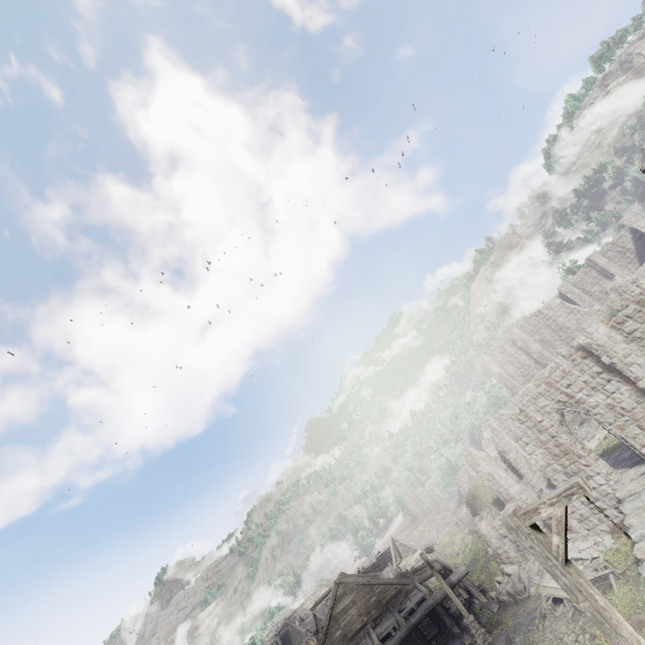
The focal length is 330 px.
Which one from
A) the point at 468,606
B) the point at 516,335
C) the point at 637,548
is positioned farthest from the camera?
the point at 516,335

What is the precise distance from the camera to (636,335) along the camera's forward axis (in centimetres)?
1550

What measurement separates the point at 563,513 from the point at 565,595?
1597cm

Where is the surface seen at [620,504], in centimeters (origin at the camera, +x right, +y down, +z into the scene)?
(1437, 879, 1595)

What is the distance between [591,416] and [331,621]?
68.1 ft

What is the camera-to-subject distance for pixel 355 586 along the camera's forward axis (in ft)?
74.9

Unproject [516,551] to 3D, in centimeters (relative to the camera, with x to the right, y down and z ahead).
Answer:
(1241, 1468, 2106)

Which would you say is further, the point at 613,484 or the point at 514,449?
the point at 514,449

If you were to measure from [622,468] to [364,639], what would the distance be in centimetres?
1855

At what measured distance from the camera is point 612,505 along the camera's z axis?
1705 cm

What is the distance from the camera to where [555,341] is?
34.9 meters

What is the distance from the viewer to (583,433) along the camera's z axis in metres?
26.3

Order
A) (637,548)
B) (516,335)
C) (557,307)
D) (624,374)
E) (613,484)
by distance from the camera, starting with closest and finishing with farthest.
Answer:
1. (637,548)
2. (624,374)
3. (613,484)
4. (557,307)
5. (516,335)

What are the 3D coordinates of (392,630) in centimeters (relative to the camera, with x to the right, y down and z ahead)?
(421, 1863, 1983)

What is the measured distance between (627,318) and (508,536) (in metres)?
15.3

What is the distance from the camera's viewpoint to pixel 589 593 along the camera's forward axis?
15.8ft

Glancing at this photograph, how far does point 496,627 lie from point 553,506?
1960 cm

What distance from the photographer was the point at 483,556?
26610mm

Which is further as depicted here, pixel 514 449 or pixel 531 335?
pixel 531 335

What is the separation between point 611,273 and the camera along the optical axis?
3763cm

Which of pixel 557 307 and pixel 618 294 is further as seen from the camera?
pixel 557 307

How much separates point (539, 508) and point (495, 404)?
82217 mm

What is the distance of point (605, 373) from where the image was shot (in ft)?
54.2
